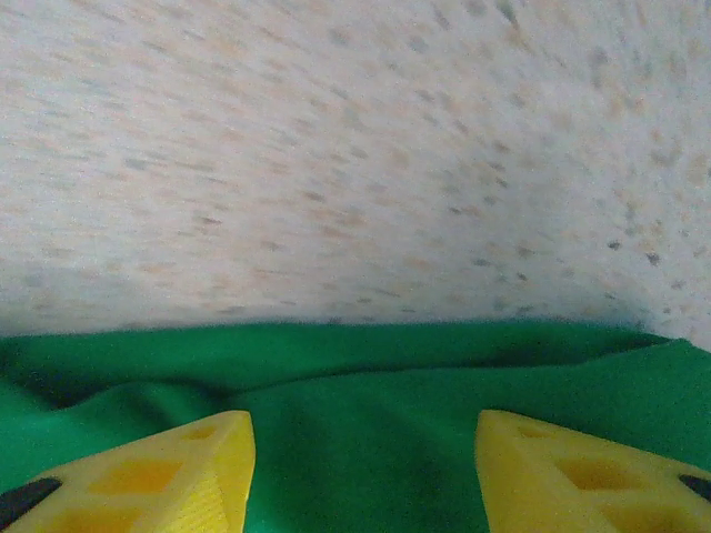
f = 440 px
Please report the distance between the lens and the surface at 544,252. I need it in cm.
10.1
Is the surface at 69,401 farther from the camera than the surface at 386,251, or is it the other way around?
surface at 69,401
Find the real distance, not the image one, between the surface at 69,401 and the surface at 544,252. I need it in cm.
15.9
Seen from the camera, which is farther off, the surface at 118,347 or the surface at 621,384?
surface at 118,347
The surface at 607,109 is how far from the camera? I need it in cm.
9.3
